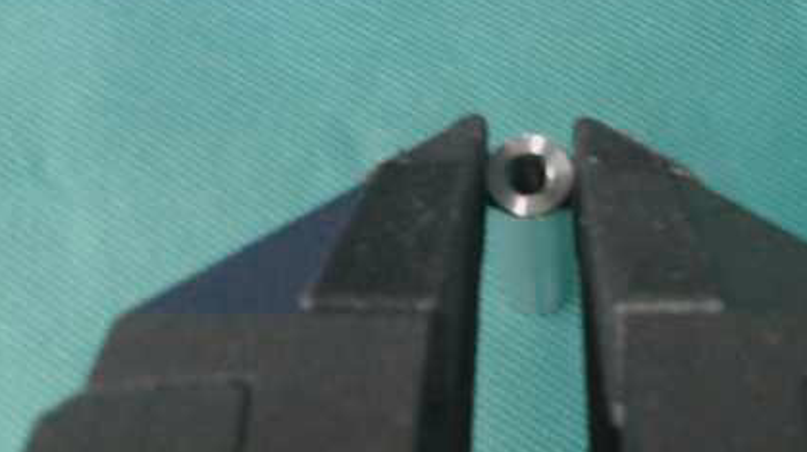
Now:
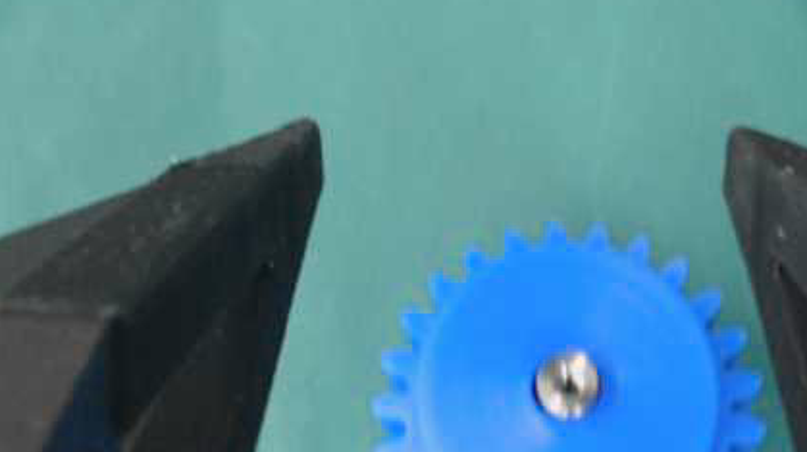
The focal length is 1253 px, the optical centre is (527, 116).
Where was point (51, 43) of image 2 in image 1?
out of view
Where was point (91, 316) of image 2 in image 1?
on the gripper
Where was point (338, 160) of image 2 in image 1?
out of view
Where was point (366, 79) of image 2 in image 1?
out of view
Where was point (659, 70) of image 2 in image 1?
out of view
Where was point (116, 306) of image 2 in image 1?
on the gripper
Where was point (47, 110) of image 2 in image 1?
out of view
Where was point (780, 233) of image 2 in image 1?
on the gripper
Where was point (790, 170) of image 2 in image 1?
on the gripper
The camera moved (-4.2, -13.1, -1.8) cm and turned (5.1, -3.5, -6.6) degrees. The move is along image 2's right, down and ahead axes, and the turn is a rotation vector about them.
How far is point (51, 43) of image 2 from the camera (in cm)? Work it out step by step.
Match in image 1: out of view, so can't triangulate
Depth by eye ≈ 33.4 cm
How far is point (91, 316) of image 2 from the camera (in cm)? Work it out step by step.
Match in image 1: it moves with the camera, so can't triangulate
Depth by eye ≈ 9.4 cm
